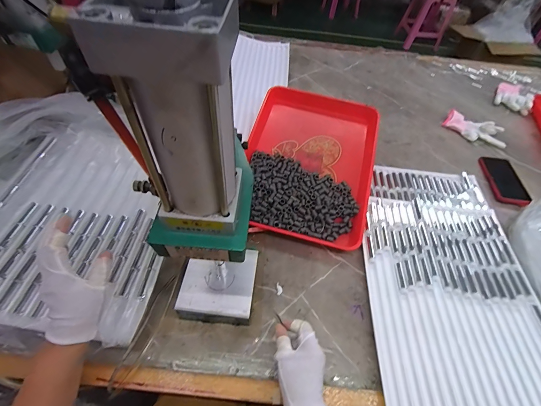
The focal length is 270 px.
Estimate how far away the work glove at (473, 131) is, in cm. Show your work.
Edges: (441, 125), (506, 145)
Real size ≈ 21.0 cm
Size in pixels = √((506 − 441)² + (145 − 125)²) = 68 px
Depth = focal length × real size ÷ size in pixels = 270 × 21.0 ÷ 68 = 83.4 cm
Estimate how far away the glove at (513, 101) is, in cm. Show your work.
Edges: (495, 91), (532, 105)
Real size ≈ 14.2 cm
Size in pixels = √((532 − 495)² + (105 − 91)²) = 40 px
Depth = focal length × real size ÷ size in pixels = 270 × 14.2 ÷ 40 = 95.8 cm
